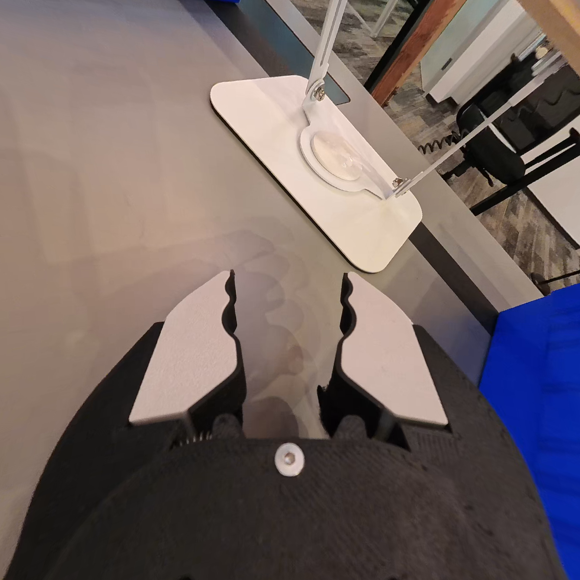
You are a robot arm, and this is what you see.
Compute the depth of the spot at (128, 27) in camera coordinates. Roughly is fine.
approximately 8in
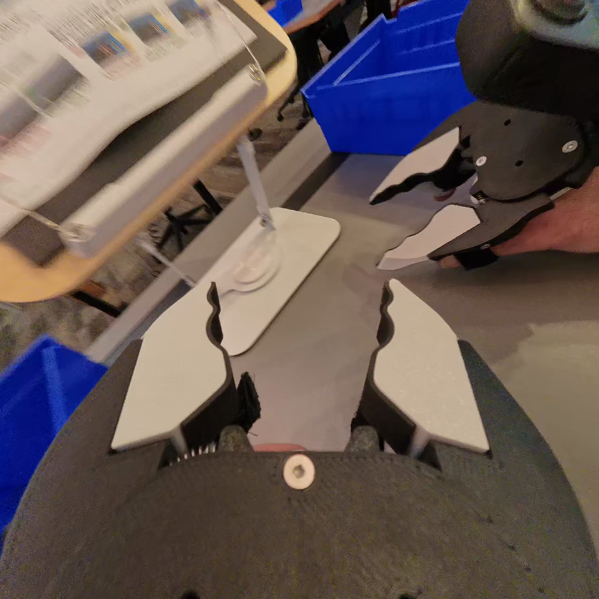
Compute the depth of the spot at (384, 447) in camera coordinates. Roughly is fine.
approximately 7in
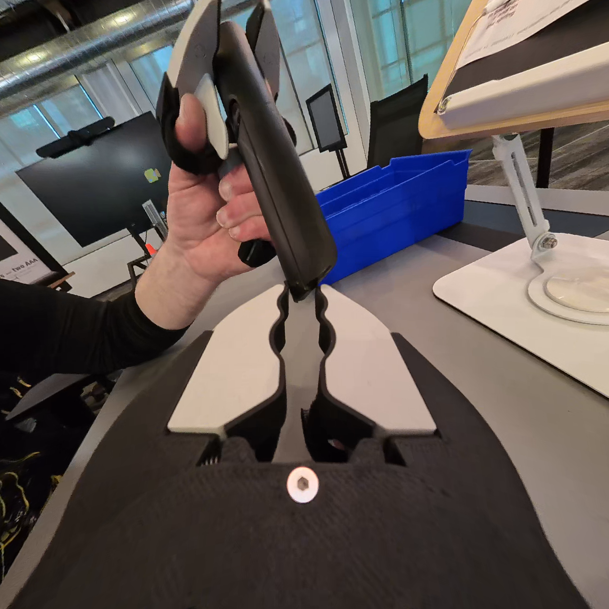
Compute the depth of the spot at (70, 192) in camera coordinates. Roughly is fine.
approximately 121in
